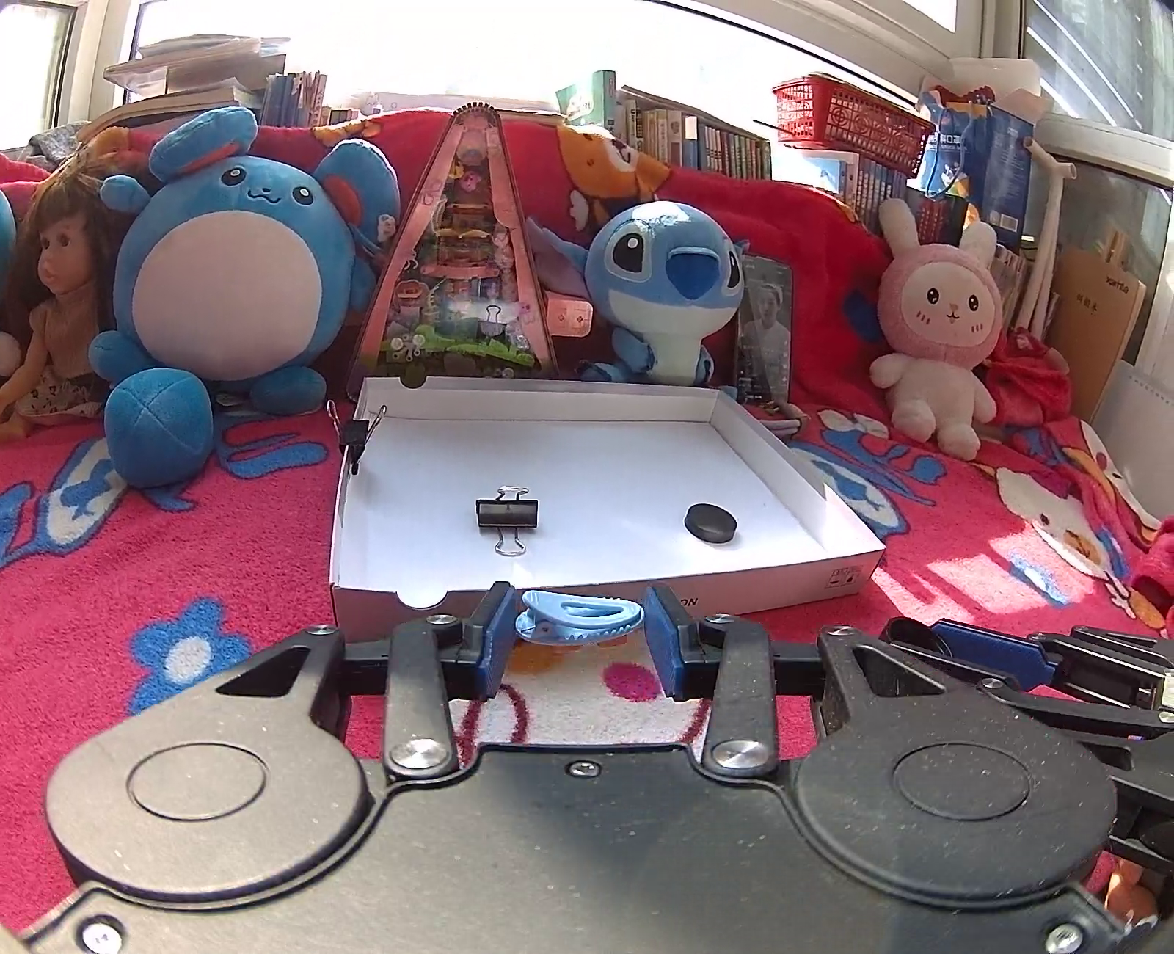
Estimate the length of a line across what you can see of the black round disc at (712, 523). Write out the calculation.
True size ≈ 3.3 cm
Endpoints: (687, 514), (735, 533)
Apparent size = √((735 − 687)² + (533 − 514)²) = 52 px
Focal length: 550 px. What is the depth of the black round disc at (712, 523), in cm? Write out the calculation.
Distance = focal length × true size ÷ apparent size = 550 × 3.3 ÷ 52 = 34.9 cm
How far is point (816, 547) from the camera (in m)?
0.343
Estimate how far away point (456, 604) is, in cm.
21.4
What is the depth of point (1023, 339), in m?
0.596
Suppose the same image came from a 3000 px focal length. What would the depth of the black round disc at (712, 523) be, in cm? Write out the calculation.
Distance = focal length × true size ÷ apparent size = 3000 × 3.3 ÷ 52 = 190.4 cm
